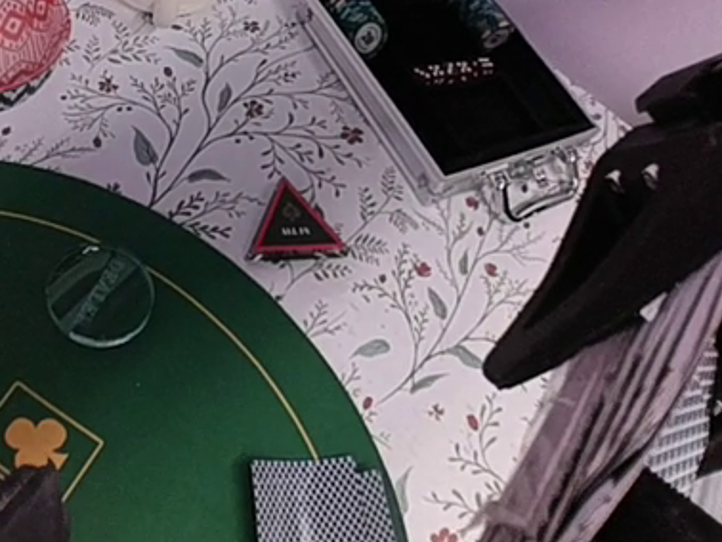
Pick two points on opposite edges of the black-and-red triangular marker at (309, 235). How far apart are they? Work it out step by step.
Physical size: about 5.4 cm
Edge pixels: (265, 218), (344, 250)
Size in pixels = sqrt((344 - 265)^2 + (250 - 218)^2) = 85 px
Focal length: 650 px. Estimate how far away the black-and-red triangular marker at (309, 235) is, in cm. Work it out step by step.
Depth = focal length * physical size / size in pixels = 650 * 5.4 / 85 = 41.3 cm
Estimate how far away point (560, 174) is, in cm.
53.2
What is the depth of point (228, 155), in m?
0.433
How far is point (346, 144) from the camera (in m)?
0.476
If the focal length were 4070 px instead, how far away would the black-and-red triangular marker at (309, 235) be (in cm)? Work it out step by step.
Depth = focal length * physical size / size in pixels = 4070 * 5.4 / 85 = 258.6 cm
